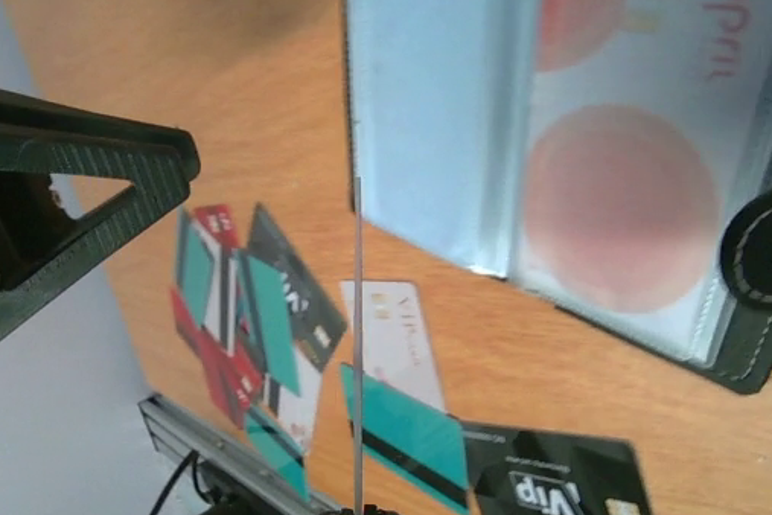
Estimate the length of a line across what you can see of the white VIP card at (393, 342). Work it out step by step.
Real span ≈ 5.4 cm
Endpoints: (378, 280), (407, 394)
Span in pixels = √((407 - 378)² + (394 - 280)²) = 118 px
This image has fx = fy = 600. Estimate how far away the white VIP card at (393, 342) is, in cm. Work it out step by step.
Distance = focal length × real span / span in pixels = 600 × 5.4 / 118 = 27.5 cm
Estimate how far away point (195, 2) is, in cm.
28.8
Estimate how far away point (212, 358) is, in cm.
47.0
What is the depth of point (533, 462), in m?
0.222
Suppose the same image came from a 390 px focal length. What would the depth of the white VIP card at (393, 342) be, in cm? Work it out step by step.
Distance = focal length × real span / span in pixels = 390 × 5.4 / 118 = 17.8 cm
